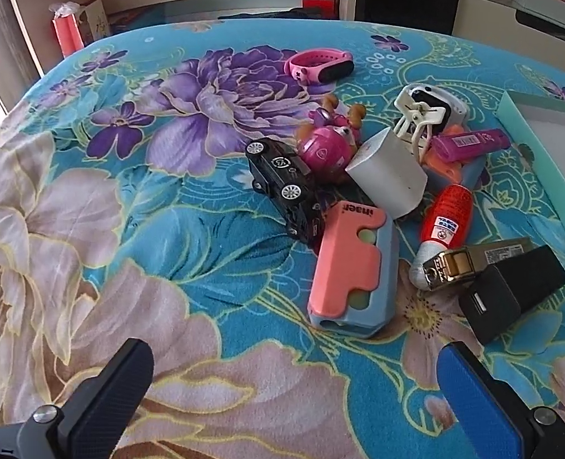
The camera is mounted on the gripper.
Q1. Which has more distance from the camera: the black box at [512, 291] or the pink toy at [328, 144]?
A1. the pink toy

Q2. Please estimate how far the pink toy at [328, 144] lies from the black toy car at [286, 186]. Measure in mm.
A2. 42 millimetres

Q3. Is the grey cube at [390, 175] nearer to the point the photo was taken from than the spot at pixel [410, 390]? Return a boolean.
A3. false

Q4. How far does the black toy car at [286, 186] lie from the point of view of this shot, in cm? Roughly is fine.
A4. 18 centimetres

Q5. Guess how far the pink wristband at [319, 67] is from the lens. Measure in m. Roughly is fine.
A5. 0.29 metres

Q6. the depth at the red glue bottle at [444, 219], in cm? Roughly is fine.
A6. 18 centimetres

